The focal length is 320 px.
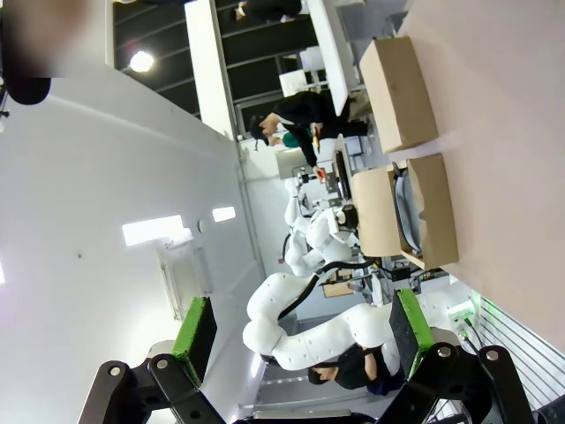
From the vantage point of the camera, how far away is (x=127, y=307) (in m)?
2.13

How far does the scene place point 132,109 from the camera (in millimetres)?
2671

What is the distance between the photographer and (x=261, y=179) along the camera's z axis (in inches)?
244.80

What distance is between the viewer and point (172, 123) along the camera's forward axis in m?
3.50

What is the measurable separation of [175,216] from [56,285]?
1761 millimetres

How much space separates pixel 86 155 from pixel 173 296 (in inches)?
57.38

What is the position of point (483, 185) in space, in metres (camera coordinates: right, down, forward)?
(0.341, -0.057, 0.472)

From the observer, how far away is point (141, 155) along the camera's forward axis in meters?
2.73

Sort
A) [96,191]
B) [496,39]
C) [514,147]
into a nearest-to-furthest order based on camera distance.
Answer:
[496,39] < [514,147] < [96,191]

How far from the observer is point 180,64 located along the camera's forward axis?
5380 mm

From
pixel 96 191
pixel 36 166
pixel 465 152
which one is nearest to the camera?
pixel 465 152

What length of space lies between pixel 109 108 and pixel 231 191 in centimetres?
319.4

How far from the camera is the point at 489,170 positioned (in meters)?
0.44

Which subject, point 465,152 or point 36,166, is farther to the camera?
point 36,166

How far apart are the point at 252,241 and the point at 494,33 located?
5.89 meters

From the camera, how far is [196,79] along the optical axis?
548.7 cm

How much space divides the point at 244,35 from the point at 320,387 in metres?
6.14

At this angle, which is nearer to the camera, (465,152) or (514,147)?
(514,147)

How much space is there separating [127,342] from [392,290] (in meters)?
2.12

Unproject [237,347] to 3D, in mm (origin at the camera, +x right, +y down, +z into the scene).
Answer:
(-610, 1766, 4140)

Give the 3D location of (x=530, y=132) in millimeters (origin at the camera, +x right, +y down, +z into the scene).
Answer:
(311, -107, 309)

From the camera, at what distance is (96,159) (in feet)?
6.79

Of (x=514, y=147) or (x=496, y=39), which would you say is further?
(x=514, y=147)
